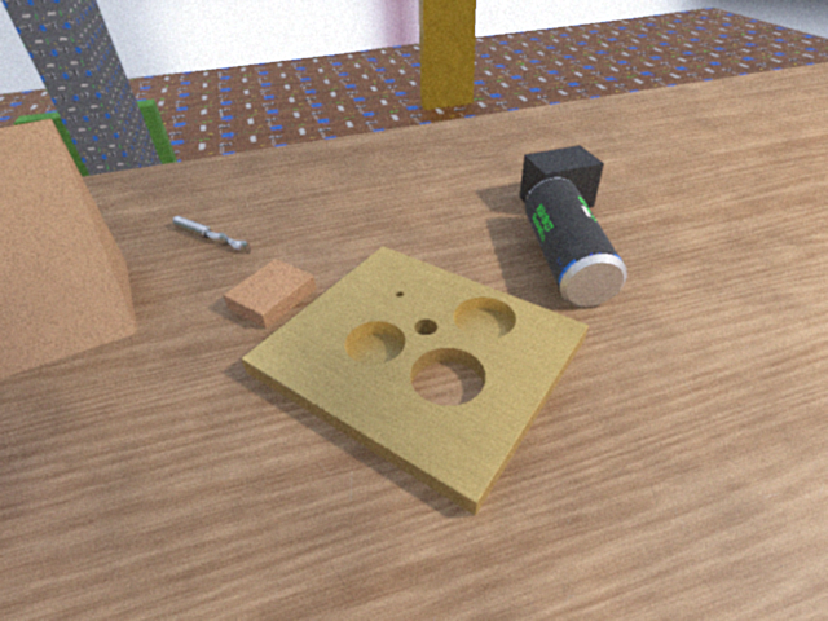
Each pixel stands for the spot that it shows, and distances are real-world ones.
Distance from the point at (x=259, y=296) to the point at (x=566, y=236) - 10.2 inches
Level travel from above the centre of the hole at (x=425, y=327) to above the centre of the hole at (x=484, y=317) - 1.8 inches
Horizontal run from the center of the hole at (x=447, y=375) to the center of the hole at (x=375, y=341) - 2.5 inches
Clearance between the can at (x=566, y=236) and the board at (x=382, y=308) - 0.8 inches
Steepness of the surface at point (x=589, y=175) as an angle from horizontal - 90 degrees
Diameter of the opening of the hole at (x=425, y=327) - 0.7 inches
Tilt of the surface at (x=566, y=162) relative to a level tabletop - 0 degrees
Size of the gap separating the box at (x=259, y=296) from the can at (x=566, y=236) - 8.0 inches
